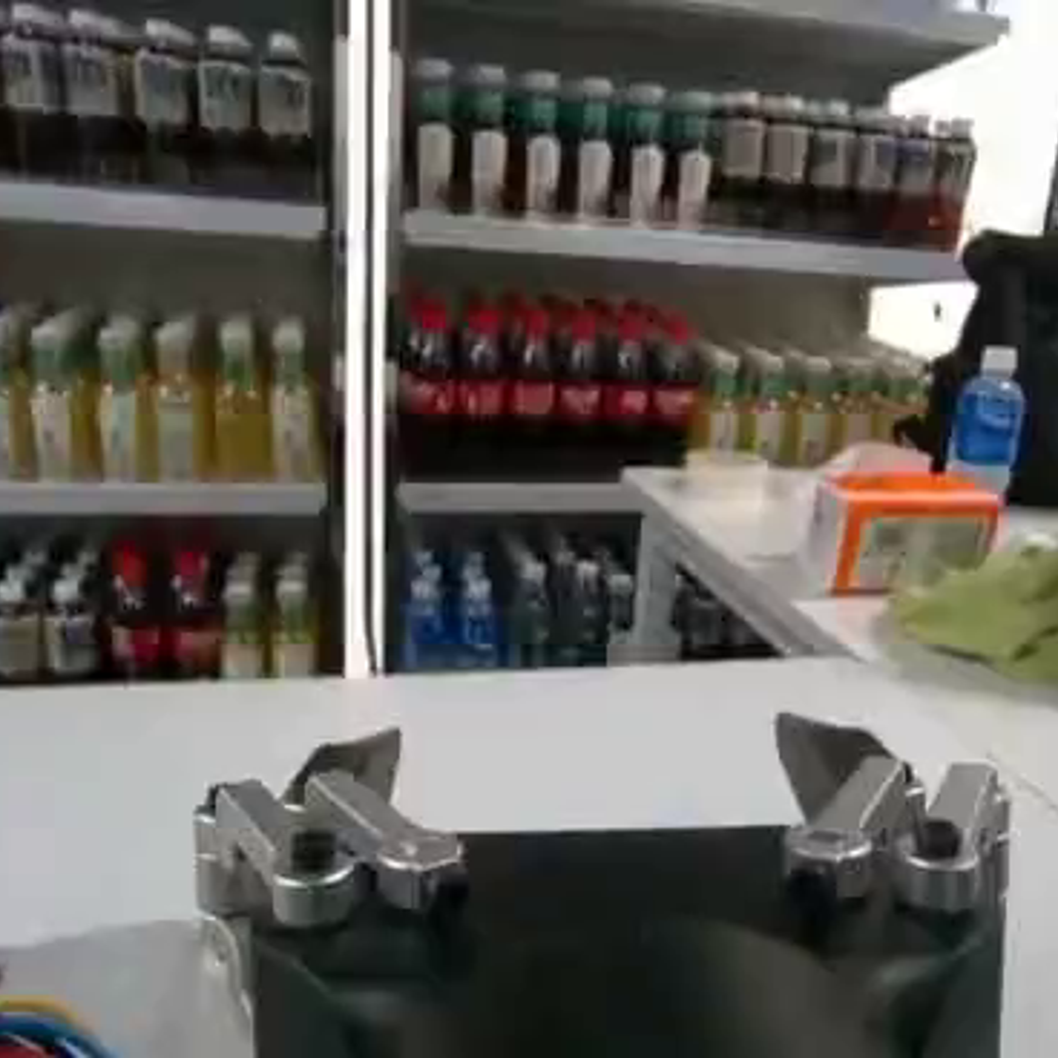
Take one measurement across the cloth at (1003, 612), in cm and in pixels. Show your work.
Physical size ≈ 9.3 cm
Edges: (996, 553), (1011, 672)
Apparent size = √((1011 − 996)² + (672 − 553)²) = 120 px
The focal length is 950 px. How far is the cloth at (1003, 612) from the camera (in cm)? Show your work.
Distance from the camera = focal length × physical size / apparent size = 950 × 9.3 / 120 = 73.6 cm
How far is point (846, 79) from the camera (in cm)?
164.9
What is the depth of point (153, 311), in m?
1.496
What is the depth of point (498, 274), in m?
1.561
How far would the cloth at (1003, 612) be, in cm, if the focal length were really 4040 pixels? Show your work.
Distance from the camera = focal length × physical size / apparent size = 4040 × 9.3 / 120 = 313.1 cm
